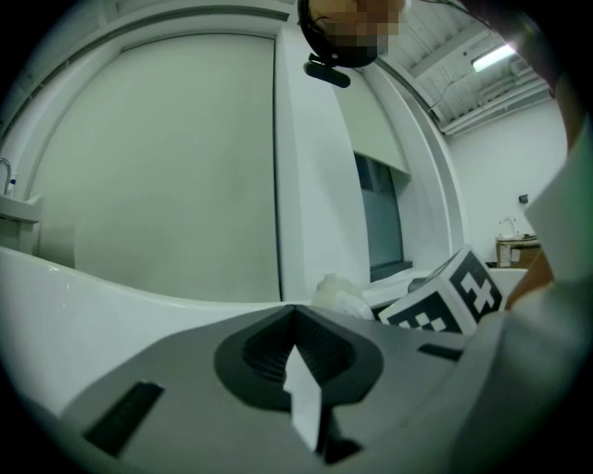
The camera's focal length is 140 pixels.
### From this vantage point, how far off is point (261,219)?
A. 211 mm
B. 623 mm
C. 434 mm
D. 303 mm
C

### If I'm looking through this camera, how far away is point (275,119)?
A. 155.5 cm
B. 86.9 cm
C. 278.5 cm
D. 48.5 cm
D

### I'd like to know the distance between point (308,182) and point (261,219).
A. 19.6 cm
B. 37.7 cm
A

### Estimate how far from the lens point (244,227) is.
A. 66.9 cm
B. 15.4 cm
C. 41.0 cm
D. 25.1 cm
C

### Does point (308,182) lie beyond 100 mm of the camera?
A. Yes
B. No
A

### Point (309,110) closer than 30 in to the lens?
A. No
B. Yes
B

